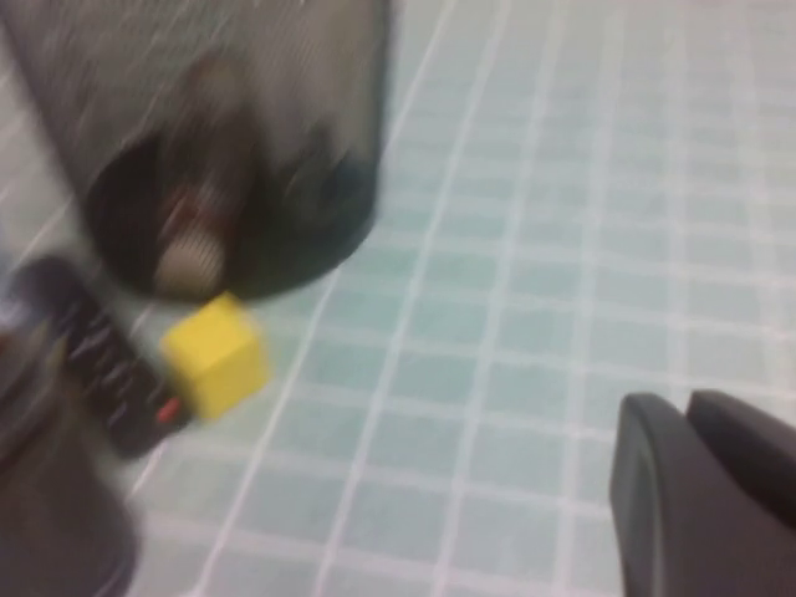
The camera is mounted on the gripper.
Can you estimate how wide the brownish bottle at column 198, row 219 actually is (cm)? Around 4.4 centimeters across.
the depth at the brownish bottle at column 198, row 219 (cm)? It's about 38.5 centimeters away.
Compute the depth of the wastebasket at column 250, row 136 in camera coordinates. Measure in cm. 35.5 centimeters from the camera.
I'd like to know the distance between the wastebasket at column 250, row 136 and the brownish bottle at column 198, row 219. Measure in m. About 0.057 meters.
